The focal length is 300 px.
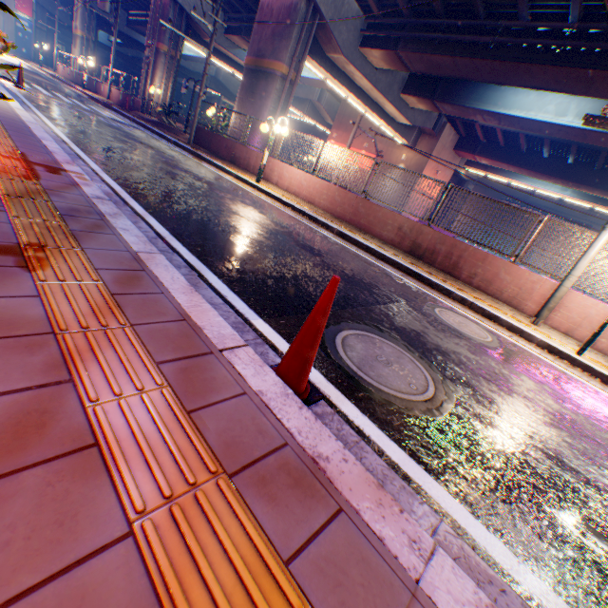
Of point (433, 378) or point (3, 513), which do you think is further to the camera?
point (433, 378)

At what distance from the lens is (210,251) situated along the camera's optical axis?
3873 mm

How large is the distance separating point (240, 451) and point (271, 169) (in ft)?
45.0

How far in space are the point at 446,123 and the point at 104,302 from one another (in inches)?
1242

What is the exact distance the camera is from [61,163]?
401 centimetres

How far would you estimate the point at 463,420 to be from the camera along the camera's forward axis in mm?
2594

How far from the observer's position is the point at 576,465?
2.64 metres

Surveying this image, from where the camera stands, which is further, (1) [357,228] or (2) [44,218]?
(1) [357,228]

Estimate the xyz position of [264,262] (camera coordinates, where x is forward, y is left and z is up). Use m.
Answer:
(4.29, 0.56, 0.58)

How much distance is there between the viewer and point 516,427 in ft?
9.35

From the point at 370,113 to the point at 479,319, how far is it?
838 inches

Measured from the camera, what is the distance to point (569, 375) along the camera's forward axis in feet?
16.9

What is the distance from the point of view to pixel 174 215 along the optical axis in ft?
15.3

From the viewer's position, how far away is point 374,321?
3.89 m

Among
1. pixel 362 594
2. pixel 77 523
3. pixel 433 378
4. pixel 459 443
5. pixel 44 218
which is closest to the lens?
pixel 77 523

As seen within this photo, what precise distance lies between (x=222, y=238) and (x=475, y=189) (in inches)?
2082

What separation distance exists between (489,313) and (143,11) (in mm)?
45736

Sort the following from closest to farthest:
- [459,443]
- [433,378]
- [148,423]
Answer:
[148,423], [459,443], [433,378]

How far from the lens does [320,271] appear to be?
5004 millimetres

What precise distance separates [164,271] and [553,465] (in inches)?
140

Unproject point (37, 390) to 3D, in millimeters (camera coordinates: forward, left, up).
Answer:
(1181, 1035, -338)

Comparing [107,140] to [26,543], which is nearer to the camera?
[26,543]

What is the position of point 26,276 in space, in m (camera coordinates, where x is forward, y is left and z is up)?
(1.75, 1.60, 0.16)
